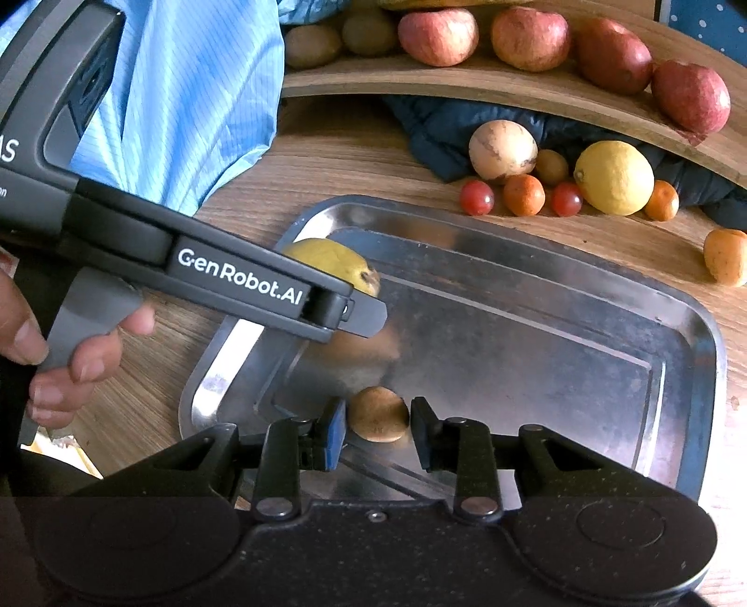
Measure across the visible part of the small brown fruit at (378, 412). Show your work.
Physical size: about 2.3 cm
Opposite edges: (378, 386), (378, 442)
Size in the image = 442 - 386 = 56 px
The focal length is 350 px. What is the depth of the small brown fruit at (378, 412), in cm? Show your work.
Distance from the camera = focal length * physical size / size in the image = 350 * 2.3 / 56 = 14.4 cm
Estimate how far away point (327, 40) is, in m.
0.253
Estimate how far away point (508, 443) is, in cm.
8.9
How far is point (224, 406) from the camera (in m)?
0.187
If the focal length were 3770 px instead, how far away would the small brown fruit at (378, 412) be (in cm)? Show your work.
Distance from the camera = focal length * physical size / size in the image = 3770 * 2.3 / 56 = 154.8 cm
